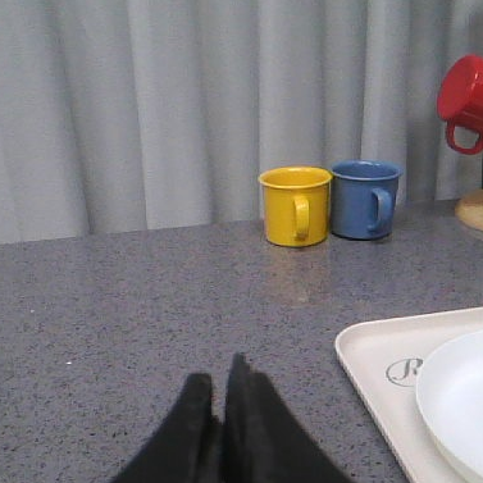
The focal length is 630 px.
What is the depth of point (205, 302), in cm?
55.2
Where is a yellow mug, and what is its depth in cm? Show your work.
Position in the image: (296, 190)
Endpoints: (264, 206), (328, 206)
Size in pixels = 328 - 264 = 64 px
Physical size ≈ 6.7 cm
Distance from the camera = focal length · physical size / size in pixels = 630 · 6.7 / 64 = 66.0 cm
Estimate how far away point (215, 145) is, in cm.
72.5
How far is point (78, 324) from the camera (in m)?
0.528
